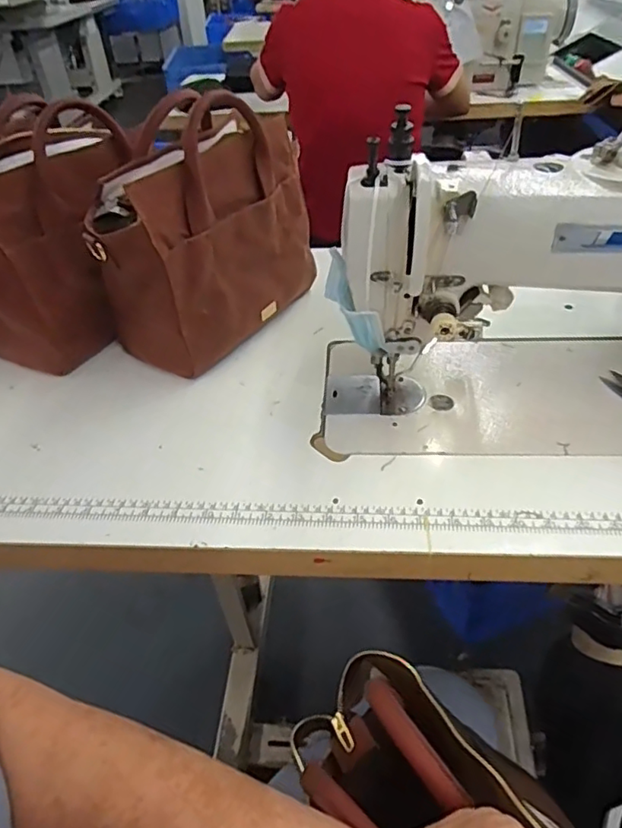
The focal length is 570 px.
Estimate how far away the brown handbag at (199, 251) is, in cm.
61.1
